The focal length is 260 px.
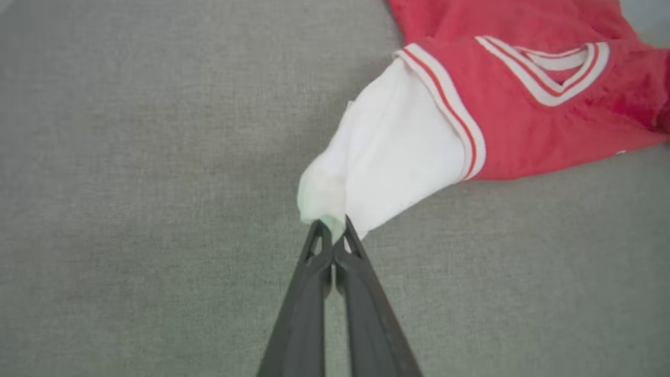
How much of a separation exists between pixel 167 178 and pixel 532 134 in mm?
292

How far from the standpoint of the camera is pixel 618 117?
23.2cm

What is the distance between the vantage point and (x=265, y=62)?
227mm

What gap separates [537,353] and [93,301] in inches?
11.74

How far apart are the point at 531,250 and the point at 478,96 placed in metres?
0.127

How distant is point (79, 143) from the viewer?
190mm

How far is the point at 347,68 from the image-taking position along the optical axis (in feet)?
0.764

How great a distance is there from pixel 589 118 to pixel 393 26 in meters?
0.204

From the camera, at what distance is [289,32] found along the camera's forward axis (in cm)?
24.0

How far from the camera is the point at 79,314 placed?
153 millimetres

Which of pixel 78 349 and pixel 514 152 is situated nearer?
pixel 78 349

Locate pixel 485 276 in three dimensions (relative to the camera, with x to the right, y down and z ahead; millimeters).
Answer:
(109, 68, 182)

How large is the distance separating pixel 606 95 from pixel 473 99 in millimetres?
153

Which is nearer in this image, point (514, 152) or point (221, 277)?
point (221, 277)

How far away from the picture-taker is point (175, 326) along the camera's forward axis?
155mm

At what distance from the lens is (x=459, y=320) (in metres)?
0.171

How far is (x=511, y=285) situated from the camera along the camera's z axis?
0.597 ft

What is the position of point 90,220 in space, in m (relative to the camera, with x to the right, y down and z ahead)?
(-0.167, 0.027, 0.172)

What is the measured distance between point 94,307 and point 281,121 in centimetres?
17.5

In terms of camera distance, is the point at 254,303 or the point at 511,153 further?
the point at 511,153

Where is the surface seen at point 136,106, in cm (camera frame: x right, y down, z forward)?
(-15.7, -6.0, 20.1)
